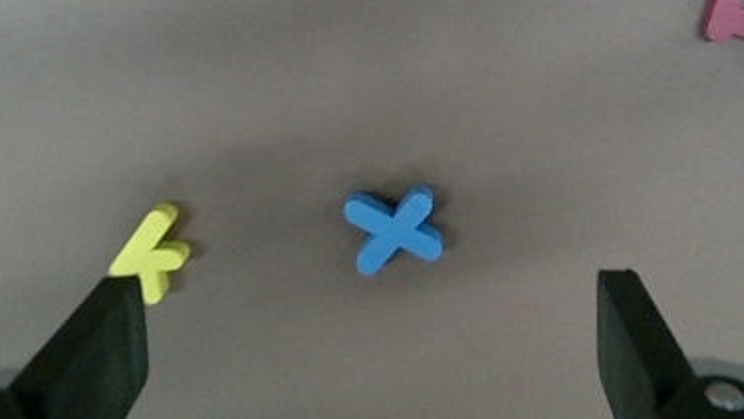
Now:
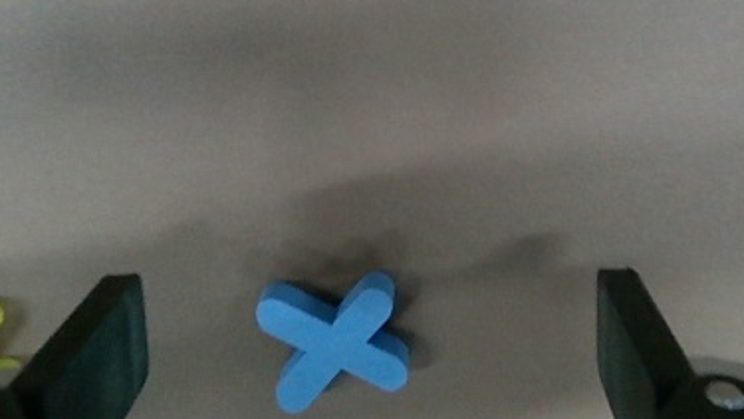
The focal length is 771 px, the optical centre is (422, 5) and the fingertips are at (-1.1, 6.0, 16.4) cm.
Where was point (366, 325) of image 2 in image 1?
[415, 218]
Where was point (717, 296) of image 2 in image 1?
[643, 203]
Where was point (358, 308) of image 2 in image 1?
[410, 206]
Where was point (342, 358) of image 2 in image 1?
[399, 239]
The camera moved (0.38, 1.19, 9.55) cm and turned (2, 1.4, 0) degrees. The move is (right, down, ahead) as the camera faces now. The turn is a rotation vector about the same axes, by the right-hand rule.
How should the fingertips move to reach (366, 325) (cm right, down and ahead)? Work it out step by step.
Match in image 1: (415, 218)
Lens distortion: small
Without the rotation = (415, 218) rotated by (-2, -1.4, 0) degrees = (396, 247)
Parallax in y = 247 − 325 = -78 px
Pixels from centre = 247 − 5 = 242 px
Depth = (focal length × move down − pixels from centre × move ahead) ÷ parallax = (771 × 1.19 − 242 × 9.55) ÷ (-78) = (917.49 − 2311.1) ÷ (-78) = -1393.61 ÷ (-78) = 17.9 cm
Right of the camera = (x − centre x) × depth ÷ focal length = (366 − 422) × 17.9 ÷ 771 = -1.3 cm
Down from the camera = (y − centre y) × depth ÷ focal length = (325 − 5) × 17.9 ÷ 771 = 7.4 cm
Offset = (right, down, depth) − fingertips = (-1.3, 7.4, 17.9) − (-1.1, 6.0, 16.4) = (-0.2, 1.4, 1.5) cm
Between the fingers? maybe
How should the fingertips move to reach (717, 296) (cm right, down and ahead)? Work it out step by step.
Match in image 1: (643, 203)
Lens distortion: small
Without the rotation = (643, 203) rotated by (-2, -1.4, 0) degrees = (625, 231)
Parallax in x = 625 − 717 = -92 px
Pixels from centre = 625 − 422 = 203 px
Depth = (focal length × move right − pixels from centre × move ahead) ÷ parallax = (771 × 0.38 − 203 × 9.55) ÷ (-92) = (292.98 − 1938.65) ÷ (-92) = -1645.67 ÷ (-92) = 17.9 cm
Right of the camera = (x − centre x) × depth ÷ focal length = (717 − 422) × 17.9 ÷ 771 = 6.8 cm
Down from the camera = (y − centre y) × depth ÷ focal length = (296 − 5) × 17.9 ÷ 771 = 6.8 cm
Offset = (right, down, depth) − fingertips = (6.8, 6.8, 17.9) − (-1.1, 6.0, 16.4) = (7.9, 0.8, 1.5) cm
Between the fingers? no
